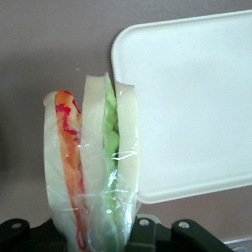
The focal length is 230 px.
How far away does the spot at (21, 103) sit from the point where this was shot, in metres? 0.295
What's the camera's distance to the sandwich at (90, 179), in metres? 0.105
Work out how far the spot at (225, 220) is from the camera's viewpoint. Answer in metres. 0.427
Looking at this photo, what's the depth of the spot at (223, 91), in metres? 0.325
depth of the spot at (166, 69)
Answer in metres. 0.301
